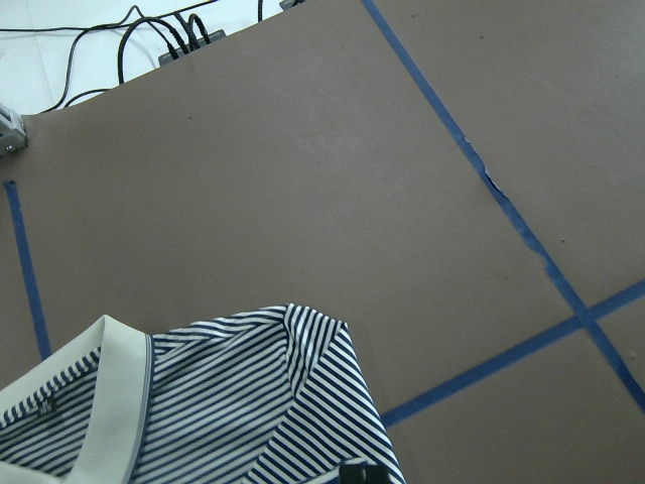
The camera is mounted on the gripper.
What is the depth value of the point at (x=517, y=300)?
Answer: ~0.357 m
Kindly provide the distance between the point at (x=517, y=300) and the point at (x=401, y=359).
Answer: ~0.100 m
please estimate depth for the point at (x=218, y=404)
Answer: ~0.357 m
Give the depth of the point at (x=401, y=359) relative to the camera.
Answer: ~0.353 m
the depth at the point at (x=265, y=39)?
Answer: ~0.483 m
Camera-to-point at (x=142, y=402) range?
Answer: ~0.358 m
